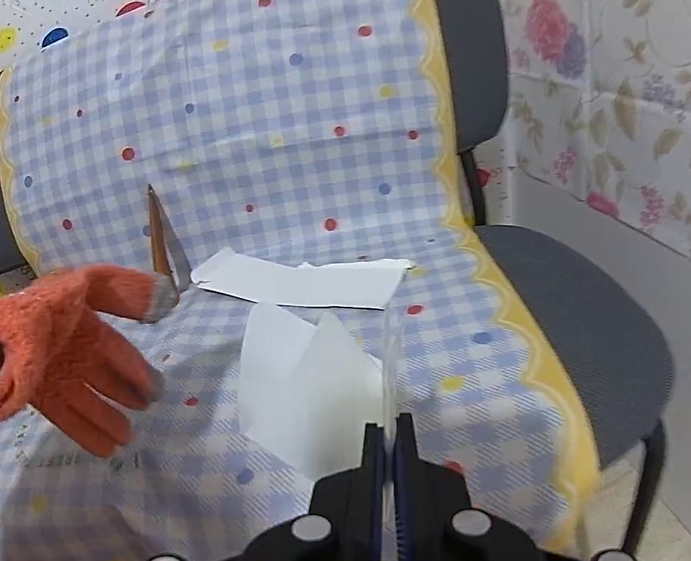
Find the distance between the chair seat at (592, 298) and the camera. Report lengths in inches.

13.4 in

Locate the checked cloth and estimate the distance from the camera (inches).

(260, 118), 19.7 in

